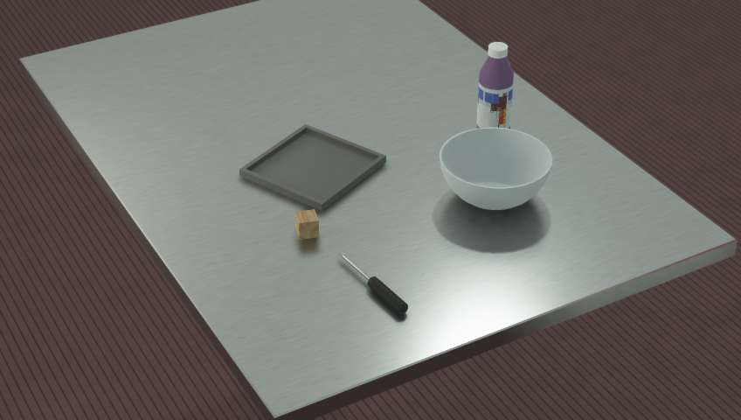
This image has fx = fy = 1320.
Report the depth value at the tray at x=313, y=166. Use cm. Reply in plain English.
Roughly 203 centimeters from the viewpoint.

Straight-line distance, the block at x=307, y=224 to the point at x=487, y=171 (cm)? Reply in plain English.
Roughly 31 centimeters in a straight line.

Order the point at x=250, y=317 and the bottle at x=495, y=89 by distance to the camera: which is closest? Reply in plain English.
The point at x=250, y=317, by the look of it.

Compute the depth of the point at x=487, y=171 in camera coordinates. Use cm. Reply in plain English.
The depth is 201 centimeters.

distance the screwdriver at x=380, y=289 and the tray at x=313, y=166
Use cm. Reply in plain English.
That's roughly 33 centimeters.

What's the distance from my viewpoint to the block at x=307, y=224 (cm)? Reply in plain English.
Depth: 187 centimeters.

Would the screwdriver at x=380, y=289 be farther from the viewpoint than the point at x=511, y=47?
no

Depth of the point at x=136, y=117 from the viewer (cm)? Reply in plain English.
I'd estimate 216 centimeters.

